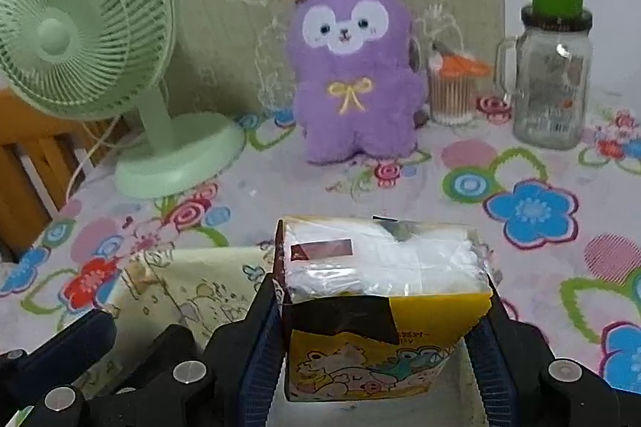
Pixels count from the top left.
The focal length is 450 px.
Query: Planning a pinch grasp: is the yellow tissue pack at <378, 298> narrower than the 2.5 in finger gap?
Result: yes
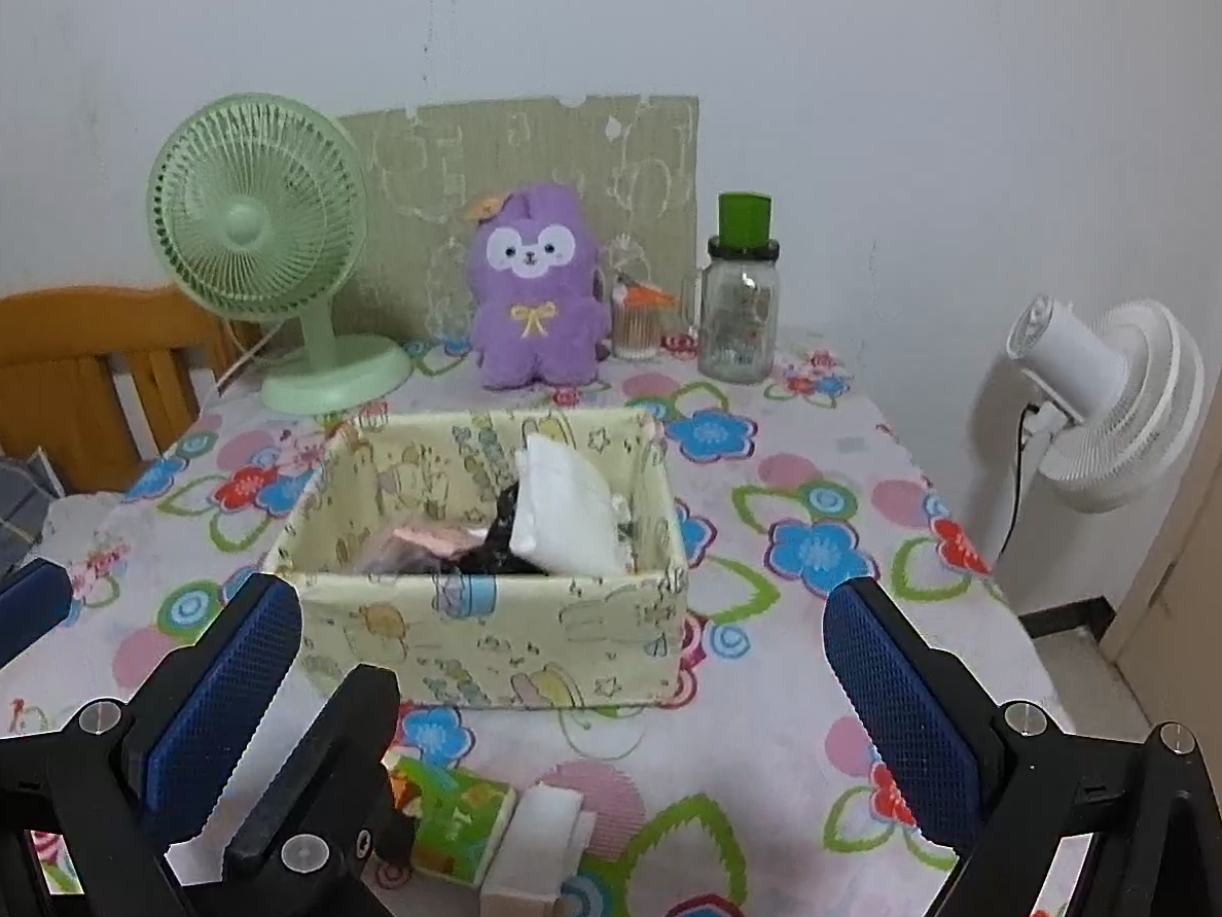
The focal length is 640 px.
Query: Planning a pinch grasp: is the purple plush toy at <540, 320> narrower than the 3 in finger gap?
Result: no
